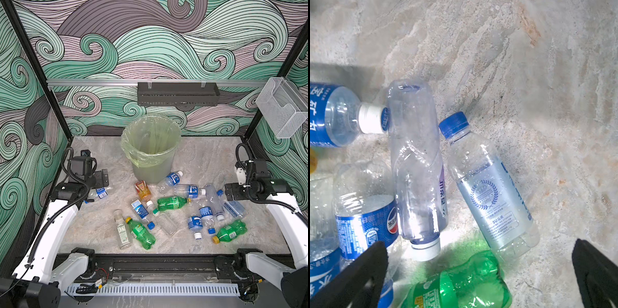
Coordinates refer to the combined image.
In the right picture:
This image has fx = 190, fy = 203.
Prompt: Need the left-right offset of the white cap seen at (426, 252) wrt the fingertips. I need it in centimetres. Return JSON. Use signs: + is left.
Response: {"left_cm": 6}

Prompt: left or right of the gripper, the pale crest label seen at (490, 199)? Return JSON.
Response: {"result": "right"}

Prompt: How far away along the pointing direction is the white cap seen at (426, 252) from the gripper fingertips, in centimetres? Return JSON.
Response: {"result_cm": 8}

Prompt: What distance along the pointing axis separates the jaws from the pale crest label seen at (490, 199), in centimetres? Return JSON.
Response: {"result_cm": 9}

